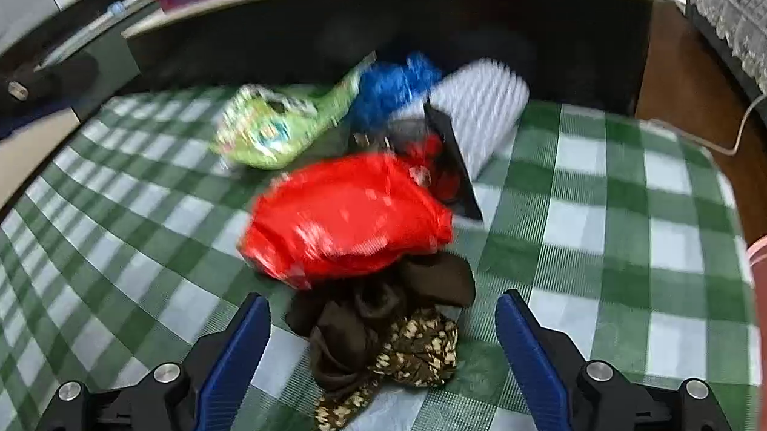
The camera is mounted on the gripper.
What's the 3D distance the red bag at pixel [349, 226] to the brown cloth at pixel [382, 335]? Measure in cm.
4 centimetres
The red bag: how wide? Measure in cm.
7 centimetres
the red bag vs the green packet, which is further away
the green packet
